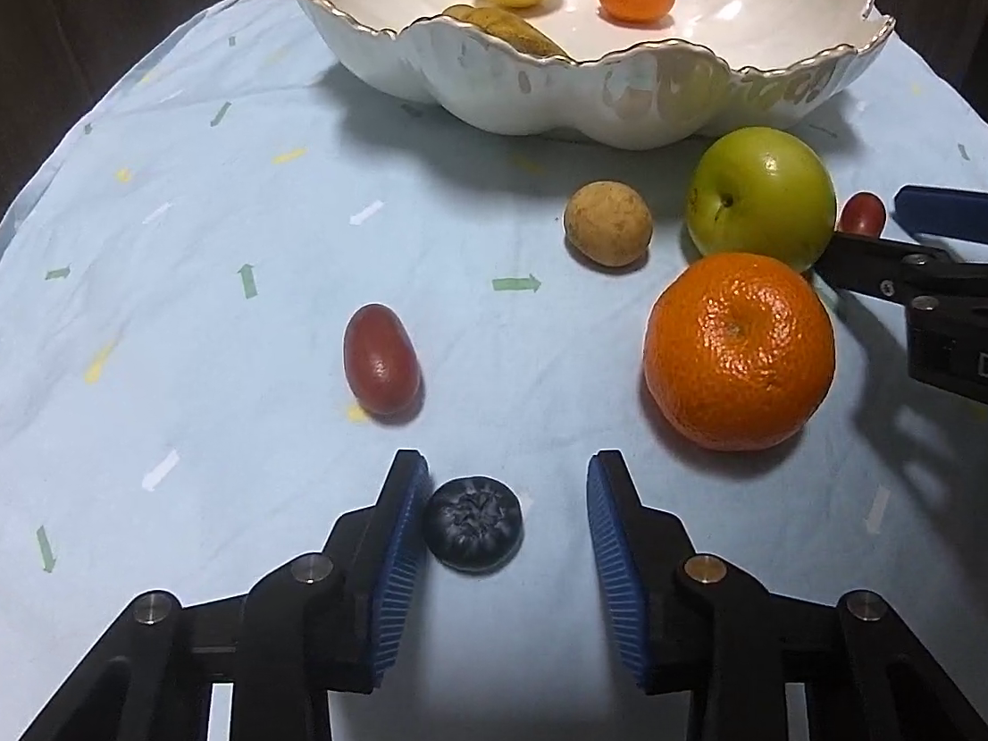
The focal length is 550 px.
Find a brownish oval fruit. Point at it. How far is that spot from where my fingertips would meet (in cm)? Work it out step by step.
Where the fingertips would meet: at (506, 472), depth ≈ 13.1 cm
Brownish oval fruit: at (381, 367), depth ≈ 13.1 cm
Ahead = object depth - fingertip depth = 13.1 - 13.1 = 0.0 cm
Right of the fingertips ≈ -3.0 cm
Down from the fingertips ≈ -2.5 cm
Straight-line distance = sqrt(ahead^2 + right^2 + down^2) = sqrt(0.0^2 + (-3.0)^2 + (-2.5)^2) = 3.9 cm
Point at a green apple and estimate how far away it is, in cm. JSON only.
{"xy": [759, 194], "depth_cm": 13.6}
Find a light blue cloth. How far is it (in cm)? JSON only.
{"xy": [123, 396], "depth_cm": 13.9}
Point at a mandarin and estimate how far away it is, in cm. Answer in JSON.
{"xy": [739, 347], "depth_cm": 10.8}
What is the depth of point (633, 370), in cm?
14.4
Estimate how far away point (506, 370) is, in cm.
14.5
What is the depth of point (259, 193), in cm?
19.4
